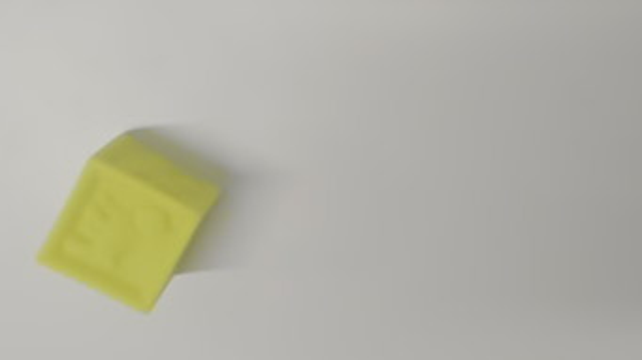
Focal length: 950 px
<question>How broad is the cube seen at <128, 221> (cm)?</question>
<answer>About 5.3 cm.</answer>
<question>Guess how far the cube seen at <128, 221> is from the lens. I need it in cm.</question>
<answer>It's about 42.0 cm away.</answer>
